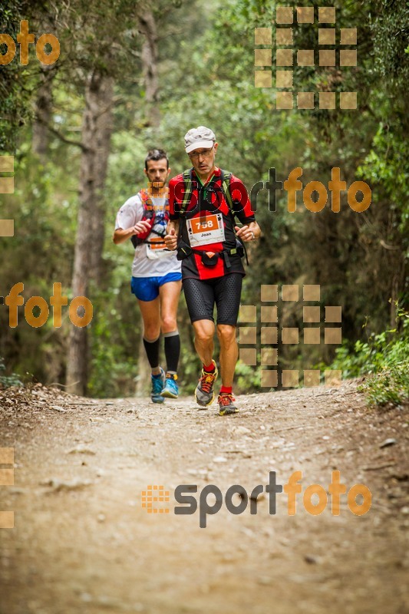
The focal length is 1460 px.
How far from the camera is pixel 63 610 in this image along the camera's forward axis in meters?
5.96

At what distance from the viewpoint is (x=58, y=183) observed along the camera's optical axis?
159ft

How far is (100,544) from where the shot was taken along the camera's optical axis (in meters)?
7.21

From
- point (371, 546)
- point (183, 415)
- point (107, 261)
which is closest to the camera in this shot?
point (371, 546)

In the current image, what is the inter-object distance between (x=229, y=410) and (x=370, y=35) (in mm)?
8461

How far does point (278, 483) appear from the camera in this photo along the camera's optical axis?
9242 mm

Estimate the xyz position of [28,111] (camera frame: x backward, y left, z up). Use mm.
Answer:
(-19344, 2324, 2582)

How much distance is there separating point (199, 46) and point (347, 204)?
17349mm

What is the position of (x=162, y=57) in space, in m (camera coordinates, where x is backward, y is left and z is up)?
(-49.06, 1.42, 8.38)

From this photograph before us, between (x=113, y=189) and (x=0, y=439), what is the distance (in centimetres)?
2650

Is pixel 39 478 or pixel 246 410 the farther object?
pixel 246 410

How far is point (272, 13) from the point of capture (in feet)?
71.4

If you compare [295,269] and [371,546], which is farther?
[295,269]

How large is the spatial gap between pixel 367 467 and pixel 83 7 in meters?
12.1

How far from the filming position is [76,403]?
16.9 meters

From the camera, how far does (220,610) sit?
5.98 metres

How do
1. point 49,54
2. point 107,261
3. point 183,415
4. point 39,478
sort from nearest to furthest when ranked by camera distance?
point 39,478 < point 183,415 < point 49,54 < point 107,261

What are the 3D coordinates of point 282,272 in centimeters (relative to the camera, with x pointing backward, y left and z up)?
(-2983, -160, 70)

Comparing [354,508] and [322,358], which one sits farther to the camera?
[322,358]

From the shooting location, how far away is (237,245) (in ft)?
44.8

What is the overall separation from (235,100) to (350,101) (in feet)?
33.5

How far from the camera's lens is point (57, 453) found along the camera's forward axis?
34.6ft

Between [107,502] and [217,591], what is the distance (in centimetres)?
207
